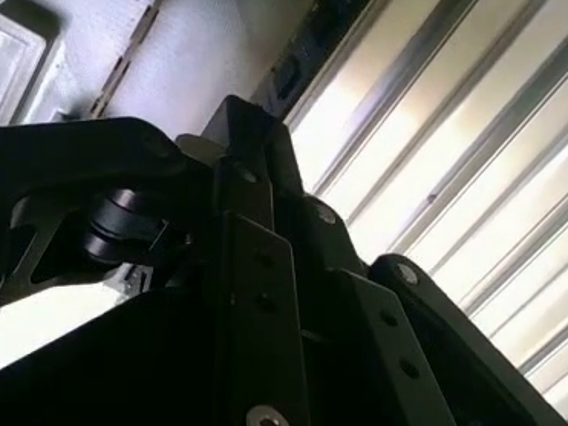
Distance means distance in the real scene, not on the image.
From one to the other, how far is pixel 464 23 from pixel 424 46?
0.043 ft

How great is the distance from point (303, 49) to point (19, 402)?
107 millimetres

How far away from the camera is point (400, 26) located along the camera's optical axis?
0.595ft

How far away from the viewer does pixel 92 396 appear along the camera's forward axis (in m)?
0.069

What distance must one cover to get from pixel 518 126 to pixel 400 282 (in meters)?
0.112

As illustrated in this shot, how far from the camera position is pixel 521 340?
0.253 meters

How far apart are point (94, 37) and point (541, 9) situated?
13.2 centimetres

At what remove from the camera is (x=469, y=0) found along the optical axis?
0.178 m

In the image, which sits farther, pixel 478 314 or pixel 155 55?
pixel 478 314

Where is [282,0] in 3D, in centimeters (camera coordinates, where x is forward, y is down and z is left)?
(16.6, -6.0, 0.0)

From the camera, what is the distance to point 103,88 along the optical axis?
0.177 m

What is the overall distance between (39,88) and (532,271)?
7.27 inches

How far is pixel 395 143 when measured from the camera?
203 millimetres

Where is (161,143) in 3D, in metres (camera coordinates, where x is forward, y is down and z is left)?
(0.110, -0.013, 0.023)

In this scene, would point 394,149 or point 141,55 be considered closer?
point 141,55

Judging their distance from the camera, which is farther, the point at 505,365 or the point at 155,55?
the point at 155,55

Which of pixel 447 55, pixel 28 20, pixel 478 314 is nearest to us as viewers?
pixel 28 20

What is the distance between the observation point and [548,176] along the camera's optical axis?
21.2 centimetres

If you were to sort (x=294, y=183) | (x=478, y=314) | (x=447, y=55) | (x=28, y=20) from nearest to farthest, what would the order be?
(x=294, y=183), (x=28, y=20), (x=447, y=55), (x=478, y=314)

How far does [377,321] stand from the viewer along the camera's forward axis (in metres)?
0.091

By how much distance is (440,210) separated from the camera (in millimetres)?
218

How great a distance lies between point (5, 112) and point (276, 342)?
134mm

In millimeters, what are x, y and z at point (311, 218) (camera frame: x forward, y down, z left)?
(119, 1, -5)
